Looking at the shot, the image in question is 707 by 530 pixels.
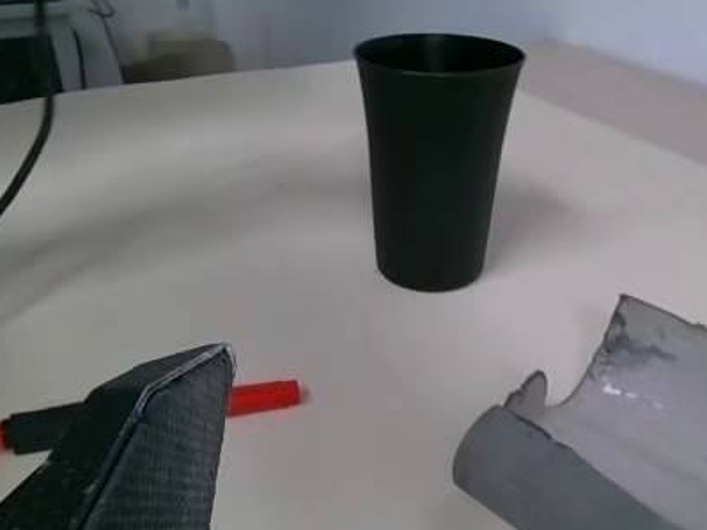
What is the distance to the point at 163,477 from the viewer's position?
0.074m

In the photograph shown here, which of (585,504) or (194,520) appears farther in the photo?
(585,504)

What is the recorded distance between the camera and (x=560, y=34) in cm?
86.2

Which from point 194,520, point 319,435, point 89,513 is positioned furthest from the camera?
point 319,435

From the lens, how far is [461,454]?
228mm

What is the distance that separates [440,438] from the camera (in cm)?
26.5

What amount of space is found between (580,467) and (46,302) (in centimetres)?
27.2

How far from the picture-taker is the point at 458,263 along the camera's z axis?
35.1 cm

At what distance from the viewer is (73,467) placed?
6.5cm

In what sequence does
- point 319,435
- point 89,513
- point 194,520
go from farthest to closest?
1. point 319,435
2. point 194,520
3. point 89,513

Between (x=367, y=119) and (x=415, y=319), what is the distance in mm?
97

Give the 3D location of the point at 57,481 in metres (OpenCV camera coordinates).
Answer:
(-0.027, 0.019, 0.063)

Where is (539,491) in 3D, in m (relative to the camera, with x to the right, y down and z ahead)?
(0.059, 0.071, 0.212)

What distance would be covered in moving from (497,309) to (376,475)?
4.96 inches

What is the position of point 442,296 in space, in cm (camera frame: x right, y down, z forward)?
(4.6, 1.6, 35.5)

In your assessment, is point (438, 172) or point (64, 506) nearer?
point (64, 506)

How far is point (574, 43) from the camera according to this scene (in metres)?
0.848

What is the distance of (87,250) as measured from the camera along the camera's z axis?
1.312 feet

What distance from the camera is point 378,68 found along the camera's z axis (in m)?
0.302

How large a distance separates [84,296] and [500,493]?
0.237 metres

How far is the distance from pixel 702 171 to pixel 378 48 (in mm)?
290

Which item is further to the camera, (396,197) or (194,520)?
(396,197)

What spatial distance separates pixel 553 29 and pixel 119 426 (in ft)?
2.948
